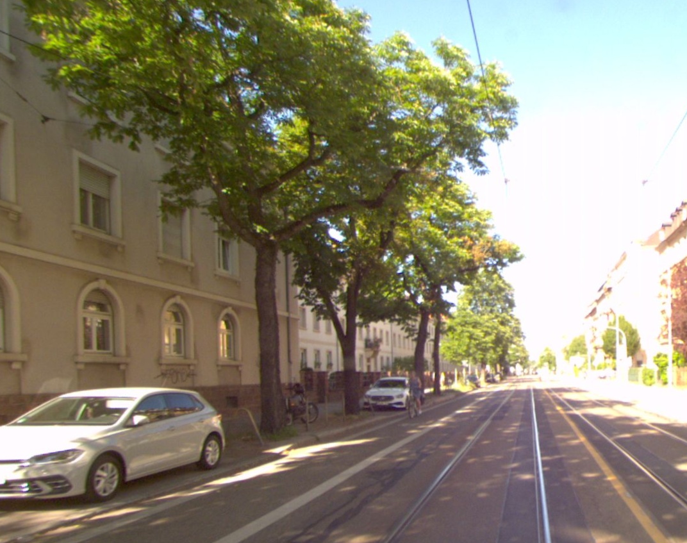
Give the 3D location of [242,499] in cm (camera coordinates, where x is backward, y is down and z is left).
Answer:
(-862, 320, 134)

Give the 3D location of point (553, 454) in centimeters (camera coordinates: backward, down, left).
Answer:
(-1026, 343, -392)

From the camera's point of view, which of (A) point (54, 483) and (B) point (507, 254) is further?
(B) point (507, 254)

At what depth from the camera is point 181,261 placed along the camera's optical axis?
66.7 feet

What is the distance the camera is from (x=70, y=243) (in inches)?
634

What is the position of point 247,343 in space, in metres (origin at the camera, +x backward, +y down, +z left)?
(-23.39, 2.72, 3.20)

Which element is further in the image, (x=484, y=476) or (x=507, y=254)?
(x=507, y=254)

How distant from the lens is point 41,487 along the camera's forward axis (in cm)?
792

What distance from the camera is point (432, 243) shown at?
92.0 ft

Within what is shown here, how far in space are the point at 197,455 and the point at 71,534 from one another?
2942mm

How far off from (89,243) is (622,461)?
1337cm

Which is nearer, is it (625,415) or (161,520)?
(161,520)

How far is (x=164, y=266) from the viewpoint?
63.4 ft

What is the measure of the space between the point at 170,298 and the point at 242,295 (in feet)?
14.2

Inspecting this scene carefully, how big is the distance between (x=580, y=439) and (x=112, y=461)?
8890 millimetres

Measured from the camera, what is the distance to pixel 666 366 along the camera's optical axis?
36.2 meters

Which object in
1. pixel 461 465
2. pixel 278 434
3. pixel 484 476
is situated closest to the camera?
pixel 484 476

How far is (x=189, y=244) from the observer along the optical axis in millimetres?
20591

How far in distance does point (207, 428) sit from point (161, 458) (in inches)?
55.1

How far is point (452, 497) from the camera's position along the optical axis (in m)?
7.31

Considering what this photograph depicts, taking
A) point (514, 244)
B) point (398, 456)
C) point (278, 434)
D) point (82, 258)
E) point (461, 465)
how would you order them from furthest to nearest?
point (514, 244), point (82, 258), point (278, 434), point (398, 456), point (461, 465)

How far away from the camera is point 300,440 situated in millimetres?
14526

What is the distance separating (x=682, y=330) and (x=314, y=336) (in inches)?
1061
